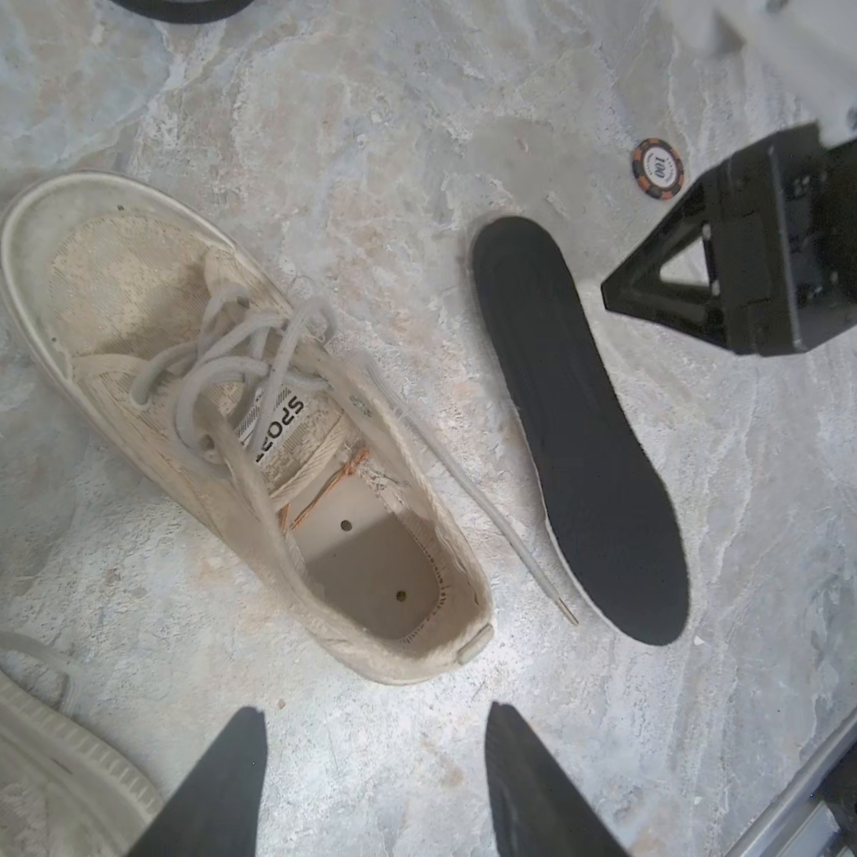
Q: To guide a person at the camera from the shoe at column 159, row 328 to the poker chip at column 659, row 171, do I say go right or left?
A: right
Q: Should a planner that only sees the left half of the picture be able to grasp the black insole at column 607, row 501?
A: no
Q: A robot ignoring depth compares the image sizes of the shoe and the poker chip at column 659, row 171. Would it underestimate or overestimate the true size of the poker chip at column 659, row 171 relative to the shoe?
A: underestimate
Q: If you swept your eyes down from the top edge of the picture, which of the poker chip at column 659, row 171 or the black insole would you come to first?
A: the poker chip
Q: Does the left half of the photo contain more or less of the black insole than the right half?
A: less
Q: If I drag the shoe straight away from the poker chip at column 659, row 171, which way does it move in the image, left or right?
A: left
